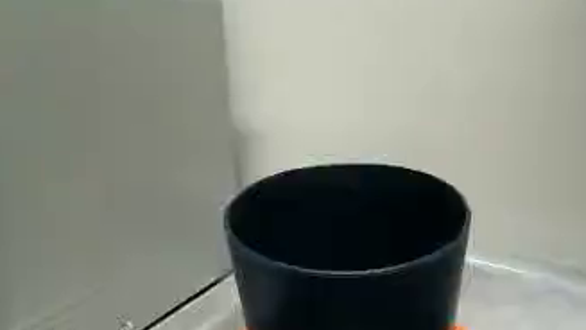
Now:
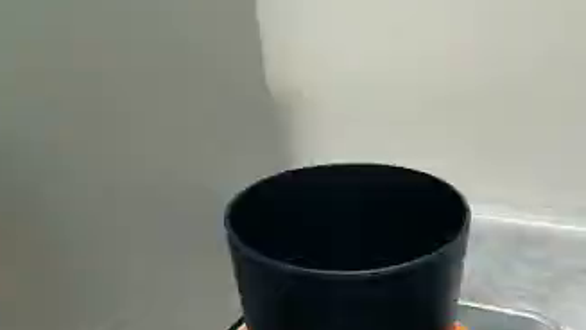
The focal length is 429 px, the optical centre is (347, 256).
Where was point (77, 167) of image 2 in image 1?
[101, 184]
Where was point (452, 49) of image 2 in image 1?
[360, 120]
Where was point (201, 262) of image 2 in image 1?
[171, 249]
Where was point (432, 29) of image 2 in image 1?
[348, 106]
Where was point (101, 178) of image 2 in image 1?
[113, 191]
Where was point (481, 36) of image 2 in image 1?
[378, 115]
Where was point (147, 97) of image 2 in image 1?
[147, 143]
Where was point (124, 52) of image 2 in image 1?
[135, 117]
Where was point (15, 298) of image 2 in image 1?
[57, 257]
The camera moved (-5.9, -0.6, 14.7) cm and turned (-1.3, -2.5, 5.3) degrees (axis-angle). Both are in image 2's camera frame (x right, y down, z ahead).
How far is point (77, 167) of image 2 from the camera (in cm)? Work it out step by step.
Same point in image 1: (101, 184)
Lens distortion: small
Corrected for the turn = (101, 184) rotated by (1.3, 2.5, -5.3) degrees = (119, 198)
Shift in x = 119 - 77 = 42 px
Pixels from centre = 119 - 347 = -228 px
Depth = (focal length · move right - pixels from centre · move ahead) / shift = (429 · (-5.9) - (-228) · 14.7) / 42 = (-2531.1 - (-3351.6)) / 42 = 820.5 / 42 = 19.5 cm
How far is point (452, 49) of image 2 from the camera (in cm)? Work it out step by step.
Same point in image 1: (360, 120)
Lens distortion: small
Corrected for the turn = (360, 120) rotated by (1.3, 2.5, -5.3) degrees = (366, 107)
Shift in x = 366 - 452 = -86 px
Pixels from centre = 366 - 347 = 19 px
Depth = (focal length · move right - pixels from centre · move ahead) / shift = (429 · (-5.9) - 19 · 14.7) / (-86) = (-2531.1 - 279.3) / (-86) = -2810.4 / (-86) = 32.7 cm
